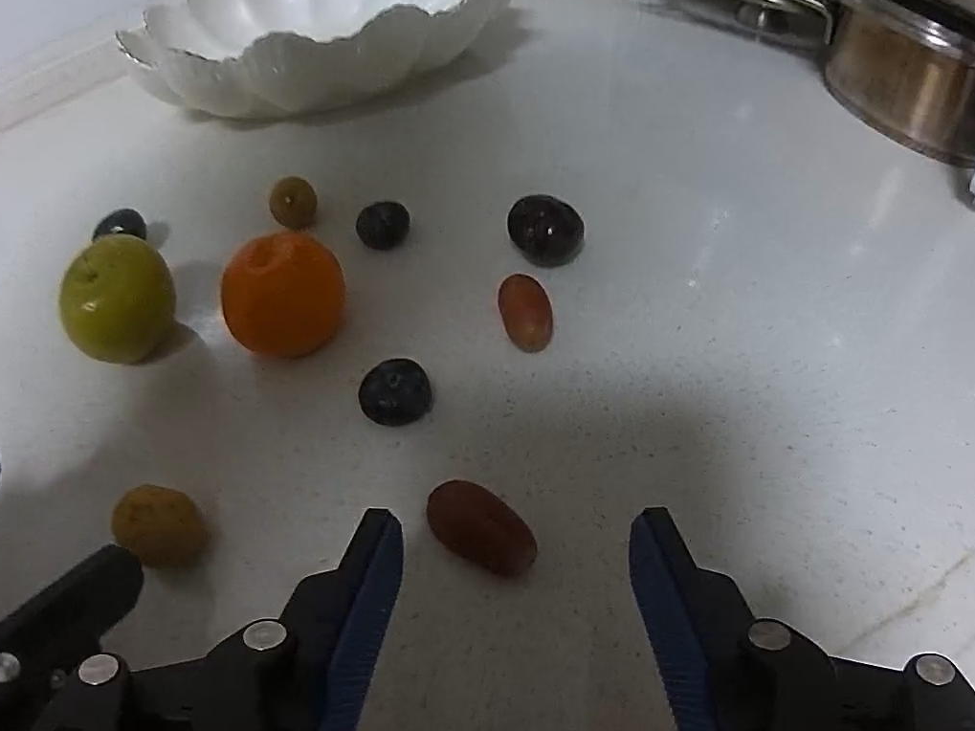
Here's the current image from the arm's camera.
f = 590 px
<question>If you cut the photo vertically between the small olive-coloured fruit at (116, 286) and the orange fruit at (280, 286), would the orange fruit at (280, 286) be on the right-hand piece?</question>
<answer>yes</answer>
<question>A list of the two items meant to run from right to left was accidentally written left to right. Which item heads that mistaken list, the small olive-coloured fruit at (116, 286) or the orange fruit at (280, 286)?</question>
<answer>the small olive-coloured fruit</answer>
